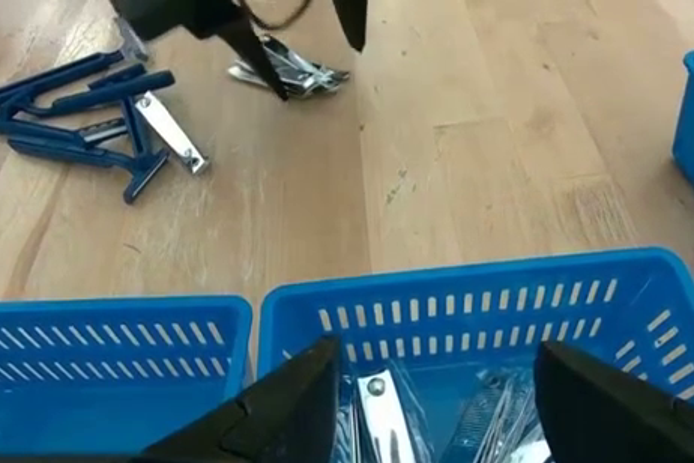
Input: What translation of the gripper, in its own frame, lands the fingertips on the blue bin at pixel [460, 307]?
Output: 1.8cm right, 2.4cm down and 7.8cm forward
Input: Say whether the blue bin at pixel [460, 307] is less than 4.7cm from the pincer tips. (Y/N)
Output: N
